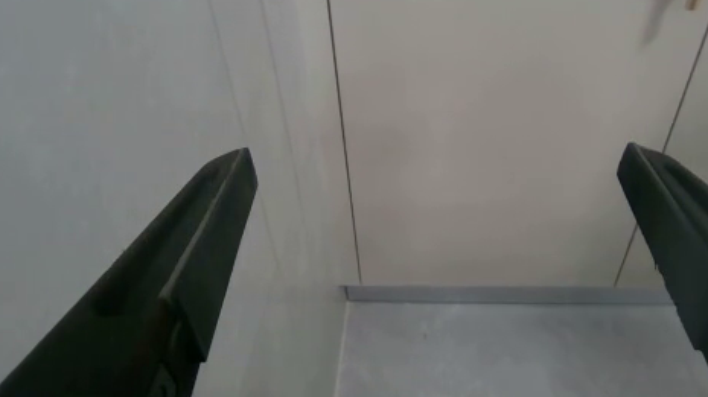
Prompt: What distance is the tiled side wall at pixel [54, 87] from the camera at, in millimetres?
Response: I'd say 168 mm.

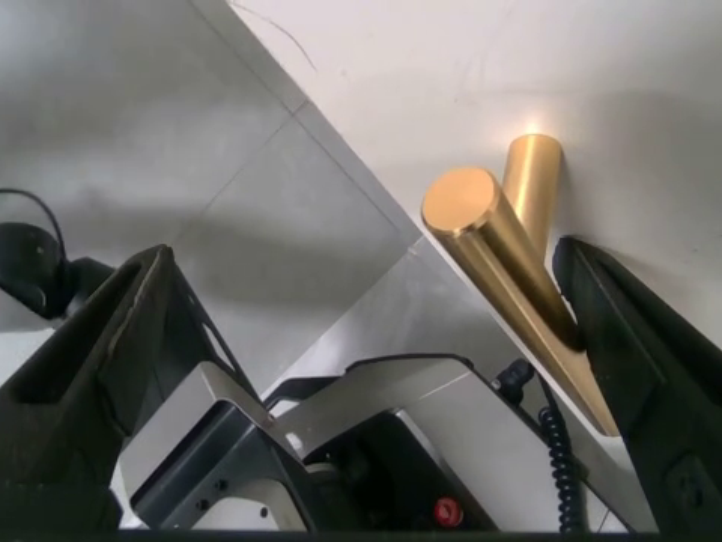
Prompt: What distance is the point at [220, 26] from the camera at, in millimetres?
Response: I'd say 602 mm.

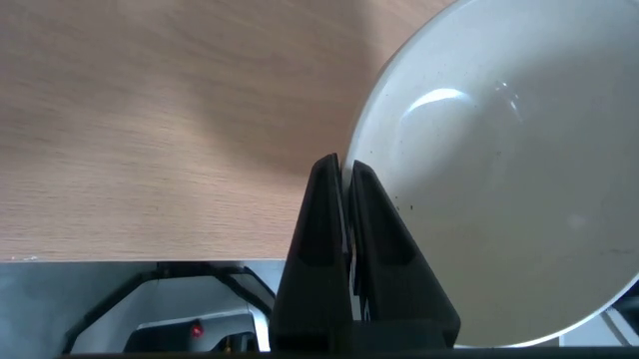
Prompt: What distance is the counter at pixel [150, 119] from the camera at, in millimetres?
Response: I'd say 135 mm.

